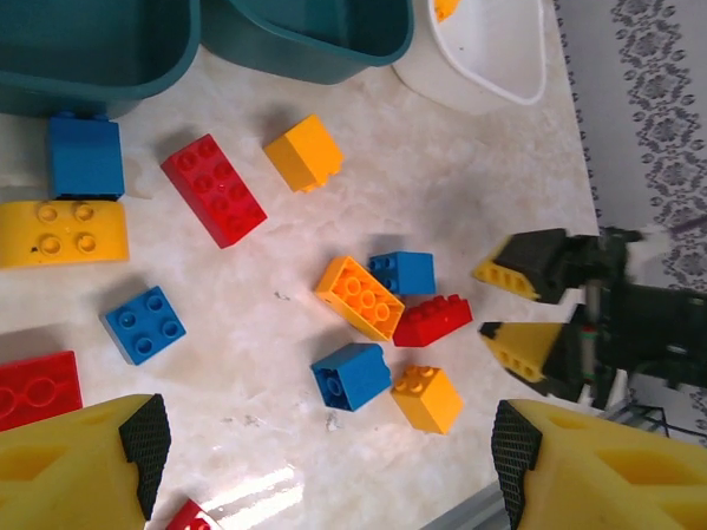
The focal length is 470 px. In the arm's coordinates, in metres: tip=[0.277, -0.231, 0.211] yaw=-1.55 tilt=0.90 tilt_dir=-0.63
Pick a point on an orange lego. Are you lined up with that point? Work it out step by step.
Orange lego: pixel (347, 287)
Spot straight below the gripper: (108, 376)
Offset right in the picture ≈ 0.150 m
Offset up in the picture ≈ 0.059 m
Picture right, in the arm's axes = (cos(yaw), sin(yaw)) = (cos(-1.55), sin(-1.55)) = (0.021, -1.000)
Picture up, in the arm's axes = (-sin(yaw), cos(yaw)) = (1.000, 0.021)
Move = offset right × picture right + offset up × picture up = 0.150 × (0.021, -1.000) + 0.059 × (1.000, 0.021) = (0.062, -0.149) m
Target = tip + move = (0.277, -0.231) + (0.062, -0.149) = (0.339, -0.380) m
Length of the move = √(0.062² + (-0.149)²) = 0.161 m
Lined up (within 0.02 m)? 0.161 ≥ 0.02, so no
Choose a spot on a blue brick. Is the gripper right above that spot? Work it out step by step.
Blue brick: pixel (144, 326)
Spot straight below the gripper: (108, 376)
Offset right in the picture ≈ 0.011 m
Offset up in the picture ≈ 0.026 m
Picture right, in the arm's axes = (cos(yaw), sin(yaw)) = (cos(-1.55), sin(-1.55)) = (0.021, -1.000)
Picture up, in the arm's axes = (-sin(yaw), cos(yaw)) = (1.000, 0.021)
Move = offset right × picture right + offset up × picture up = 0.011 × (0.021, -1.000) + 0.026 × (1.000, 0.021) = (0.026, -0.010) m
Target = tip + move = (0.277, -0.231) + (0.026, -0.010) = (0.303, -0.241) m
Length of the move = √(0.026² + (-0.010)²) = 0.028 m
Lined up (within 0.02 m)? 0.028 ≥ 0.02, so no
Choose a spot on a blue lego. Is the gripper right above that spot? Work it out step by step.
Blue lego: pixel (352, 375)
Spot straight below the gripper: (108, 376)
Offset right in the picture ≈ 0.141 m
Offset up in the picture ≈ -0.002 m
Picture right, in the arm's axes = (cos(yaw), sin(yaw)) = (cos(-1.55), sin(-1.55)) = (0.021, -1.000)
Picture up, in the arm's axes = (-sin(yaw), cos(yaw)) = (1.000, 0.021)
Move = offset right × picture right + offset up × picture up = 0.141 × (0.021, -1.000) + (-0.002) × (1.000, 0.021) = (0.001, -0.141) m
Target = tip + move = (0.277, -0.231) + (0.001, -0.141) = (0.278, -0.372) m
Length of the move = √(0.001² + (-0.141)²) = 0.141 m
Lined up (within 0.02 m)? 0.141 ≥ 0.02, so no
